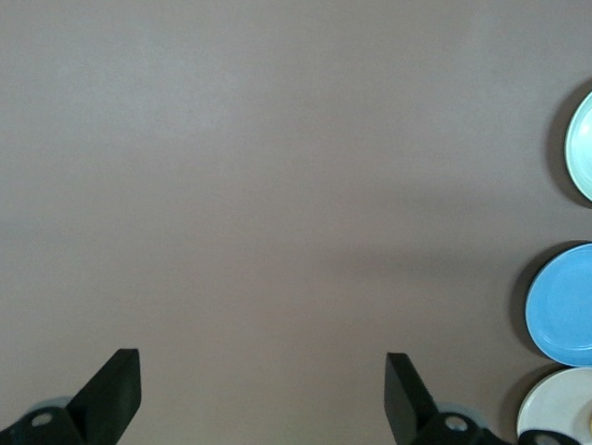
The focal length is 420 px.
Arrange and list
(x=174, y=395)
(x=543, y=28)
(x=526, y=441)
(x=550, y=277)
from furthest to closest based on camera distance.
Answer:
1. (x=174, y=395)
2. (x=550, y=277)
3. (x=543, y=28)
4. (x=526, y=441)

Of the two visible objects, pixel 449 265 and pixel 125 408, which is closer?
pixel 125 408

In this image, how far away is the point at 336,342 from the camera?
0.660 m

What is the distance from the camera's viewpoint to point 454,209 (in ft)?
2.034

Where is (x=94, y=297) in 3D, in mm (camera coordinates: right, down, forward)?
(-315, 117, 645)

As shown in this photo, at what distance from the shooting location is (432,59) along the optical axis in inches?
22.75

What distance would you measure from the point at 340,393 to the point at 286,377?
0.300 ft

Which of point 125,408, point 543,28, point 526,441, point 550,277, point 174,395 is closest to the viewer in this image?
point 526,441

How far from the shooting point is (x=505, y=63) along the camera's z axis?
0.579 meters

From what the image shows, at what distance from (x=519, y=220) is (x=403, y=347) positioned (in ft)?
0.860

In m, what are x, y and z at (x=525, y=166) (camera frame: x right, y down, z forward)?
(0.335, -0.082, 0.608)

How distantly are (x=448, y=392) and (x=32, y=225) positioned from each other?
70.2 centimetres

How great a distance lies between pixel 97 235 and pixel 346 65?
44.4cm

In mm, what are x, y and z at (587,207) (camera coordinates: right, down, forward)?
(433, -23, 621)

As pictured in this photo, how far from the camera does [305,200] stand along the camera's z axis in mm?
616

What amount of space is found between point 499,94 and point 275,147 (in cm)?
32.8

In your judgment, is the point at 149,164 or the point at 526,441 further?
the point at 149,164

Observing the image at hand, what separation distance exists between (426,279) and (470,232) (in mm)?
97

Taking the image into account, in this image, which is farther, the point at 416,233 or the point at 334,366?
the point at 334,366

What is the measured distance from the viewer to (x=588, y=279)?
634 millimetres

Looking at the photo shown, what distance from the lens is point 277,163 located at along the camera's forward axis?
1.986 feet

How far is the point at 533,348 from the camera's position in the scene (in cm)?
66.5

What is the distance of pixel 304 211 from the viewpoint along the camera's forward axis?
2.033 feet
